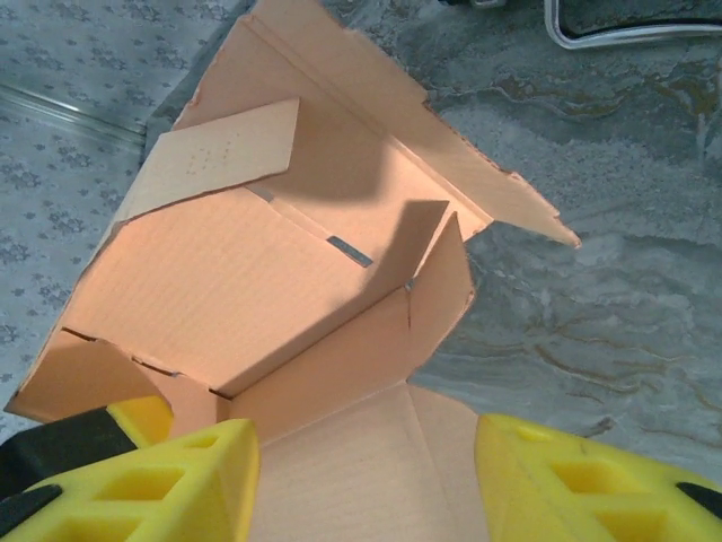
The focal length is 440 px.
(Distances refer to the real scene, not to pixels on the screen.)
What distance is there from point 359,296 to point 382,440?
56 mm

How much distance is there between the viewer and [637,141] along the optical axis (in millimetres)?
225

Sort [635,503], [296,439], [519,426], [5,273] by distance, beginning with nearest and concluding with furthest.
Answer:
[635,503], [519,426], [296,439], [5,273]

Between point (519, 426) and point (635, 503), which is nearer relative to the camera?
point (635, 503)

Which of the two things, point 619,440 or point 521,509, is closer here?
point 521,509

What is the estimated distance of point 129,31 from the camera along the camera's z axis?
0.586 metres

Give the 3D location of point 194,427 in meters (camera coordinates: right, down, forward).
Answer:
(-0.089, 0.082, 0.232)

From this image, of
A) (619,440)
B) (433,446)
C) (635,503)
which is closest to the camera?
(635,503)

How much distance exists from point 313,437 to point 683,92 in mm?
240

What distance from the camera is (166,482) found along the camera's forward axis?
0.236 feet

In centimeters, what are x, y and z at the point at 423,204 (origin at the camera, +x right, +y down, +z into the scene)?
(2.0, -2.2, 14.6)

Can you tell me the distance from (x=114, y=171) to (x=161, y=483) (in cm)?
81.1

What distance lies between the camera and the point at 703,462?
0.189 metres

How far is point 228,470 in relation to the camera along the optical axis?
0.076 metres

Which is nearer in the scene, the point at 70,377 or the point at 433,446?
the point at 433,446

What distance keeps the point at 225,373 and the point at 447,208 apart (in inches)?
6.04

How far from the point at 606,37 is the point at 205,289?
0.243 metres

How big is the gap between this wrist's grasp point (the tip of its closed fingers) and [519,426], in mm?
31

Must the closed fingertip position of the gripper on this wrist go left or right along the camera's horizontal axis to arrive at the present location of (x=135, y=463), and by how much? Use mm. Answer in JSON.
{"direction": "left", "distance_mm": 38}

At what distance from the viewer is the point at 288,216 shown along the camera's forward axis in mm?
153

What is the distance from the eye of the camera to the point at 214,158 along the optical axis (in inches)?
4.46

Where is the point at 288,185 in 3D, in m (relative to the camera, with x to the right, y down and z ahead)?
(-0.024, -0.028, 0.144)

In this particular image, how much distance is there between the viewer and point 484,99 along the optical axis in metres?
0.294

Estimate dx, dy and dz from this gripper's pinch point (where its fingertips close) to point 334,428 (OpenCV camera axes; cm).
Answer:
(-1.2, 2.7, 8.3)

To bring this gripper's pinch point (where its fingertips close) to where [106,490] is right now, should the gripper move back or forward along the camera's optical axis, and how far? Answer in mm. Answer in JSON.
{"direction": "back", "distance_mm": 27}

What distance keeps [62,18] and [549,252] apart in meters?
0.660

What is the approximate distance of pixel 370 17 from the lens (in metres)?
0.388
